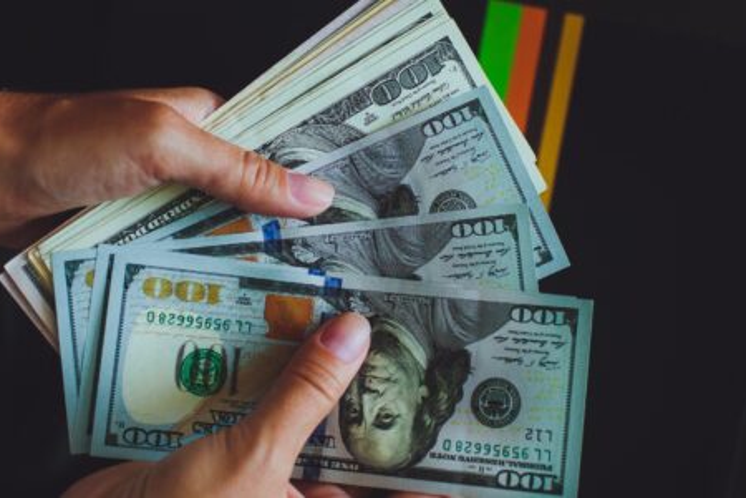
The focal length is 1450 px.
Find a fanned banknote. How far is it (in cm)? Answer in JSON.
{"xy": [299, 136], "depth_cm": 44.5}
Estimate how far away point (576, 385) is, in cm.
44.7
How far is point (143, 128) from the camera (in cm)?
41.5
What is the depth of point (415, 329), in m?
0.444
